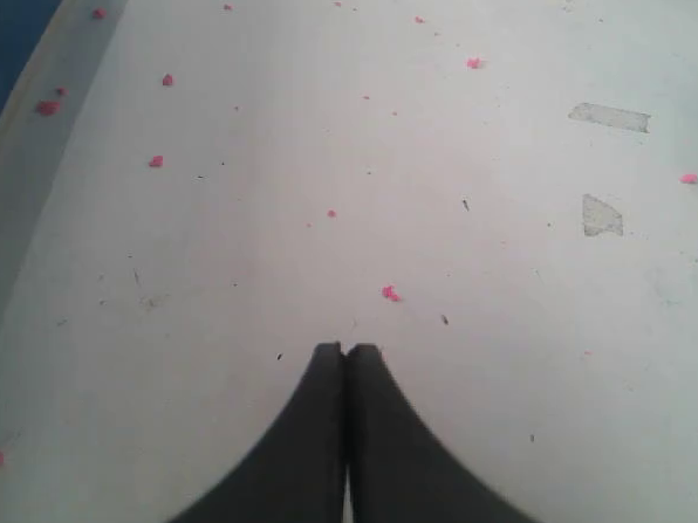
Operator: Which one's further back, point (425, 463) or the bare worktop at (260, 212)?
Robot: bare worktop at (260, 212)
